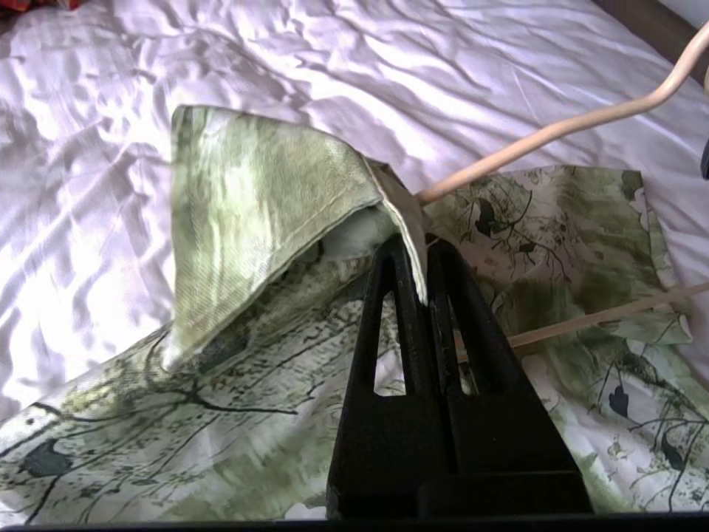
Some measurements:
The distance between the lens and the surface at (200, 59) is 0.54 meters.
Comparing the surface at (593, 40) and the surface at (525, 337), the smaller distance from the camera belongs to the surface at (525, 337).
The distance from the camera to the surface at (19, 261) is 0.41 meters.
When the surface at (688, 499) and the surface at (340, 51) are compared by distance to the camera, the closer is the surface at (688, 499).
The range from the camera to the surface at (355, 83) is 0.53 meters.
A string stretched from the surface at (19, 261) to the surface at (200, 59) would measure 0.28 meters.
A string stretched from the surface at (525, 337) to the surface at (593, 40) would measure 0.41 meters.
